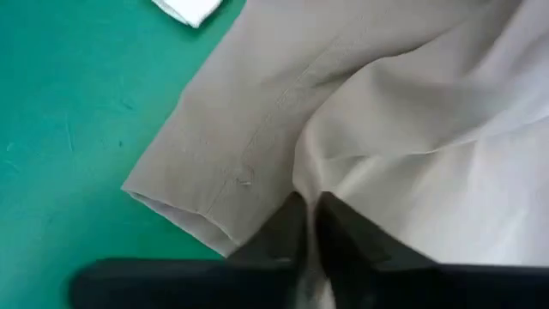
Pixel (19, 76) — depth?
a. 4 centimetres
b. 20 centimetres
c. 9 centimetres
c. 9 centimetres
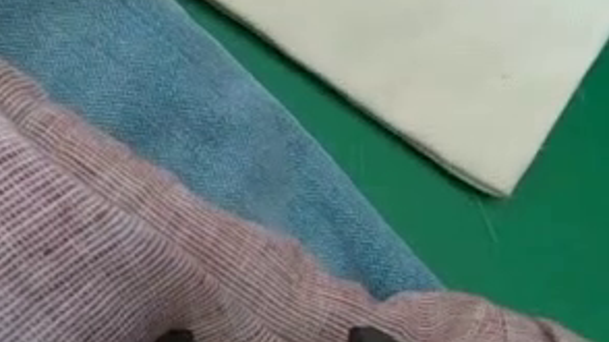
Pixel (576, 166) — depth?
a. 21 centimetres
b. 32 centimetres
a. 21 centimetres
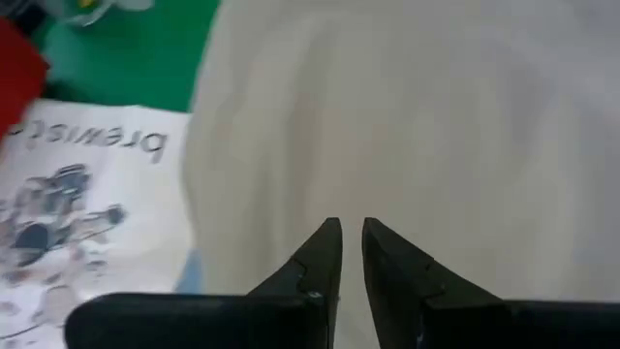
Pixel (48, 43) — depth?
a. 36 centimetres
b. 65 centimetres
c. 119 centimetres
a. 36 centimetres
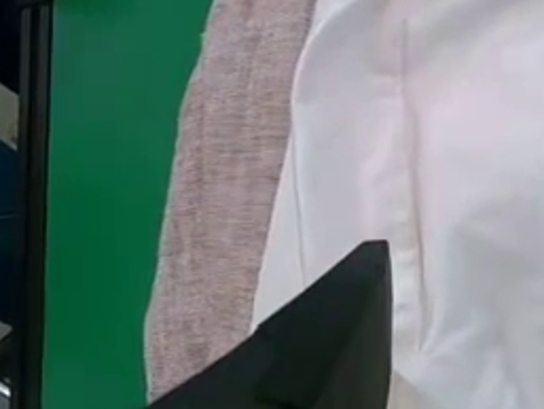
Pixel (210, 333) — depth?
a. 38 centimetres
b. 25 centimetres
b. 25 centimetres
